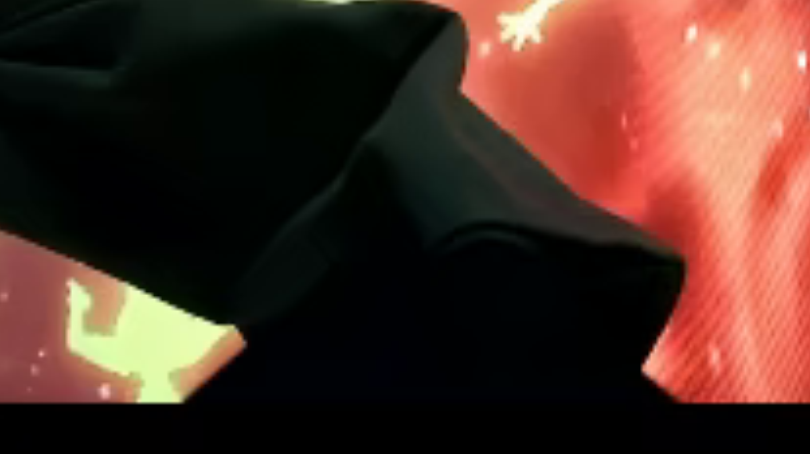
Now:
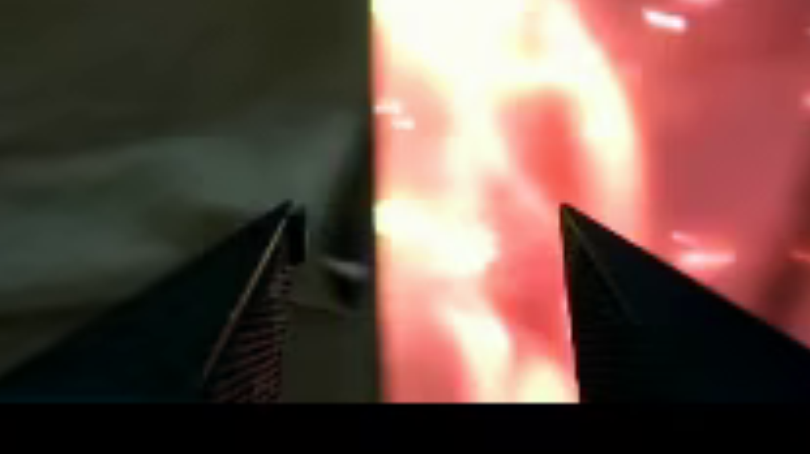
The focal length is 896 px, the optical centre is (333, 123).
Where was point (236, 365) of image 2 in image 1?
on the gripper
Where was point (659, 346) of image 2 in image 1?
on the gripper
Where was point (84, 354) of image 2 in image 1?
on the gripper
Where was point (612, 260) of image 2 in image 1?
on the gripper
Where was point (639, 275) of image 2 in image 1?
on the gripper
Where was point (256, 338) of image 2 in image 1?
on the gripper
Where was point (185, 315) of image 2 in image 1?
on the gripper
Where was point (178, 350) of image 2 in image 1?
on the gripper
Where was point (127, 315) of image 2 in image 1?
on the gripper
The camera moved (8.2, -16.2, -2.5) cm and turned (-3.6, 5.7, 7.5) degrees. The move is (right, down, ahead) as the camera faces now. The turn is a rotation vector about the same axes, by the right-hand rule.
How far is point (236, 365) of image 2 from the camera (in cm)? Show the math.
In image 1: it moves with the camera, so can't triangulate
Estimated depth: about 12.8 cm
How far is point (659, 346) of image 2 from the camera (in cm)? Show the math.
In image 1: it moves with the camera, so can't triangulate
Estimated depth: about 11.5 cm
